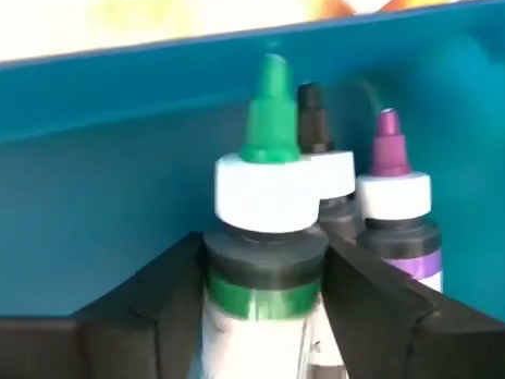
Query: If the purple-tipped bottle at (396, 194) were nudged slightly to the left from the camera's view, would the purple-tipped bottle at (396, 194) and the green-tipped bottle at (270, 149) end up further apart or closer together?
A. further apart B. closer together
Result: B. closer together
Query: If a strip of tape covers one side edge of the picture far enough to hide the purple-tipped bottle at (396, 194) but not the green-tipped bottle at (270, 149), which edge is it on: right or left?
A. right B. left
Result: A. right
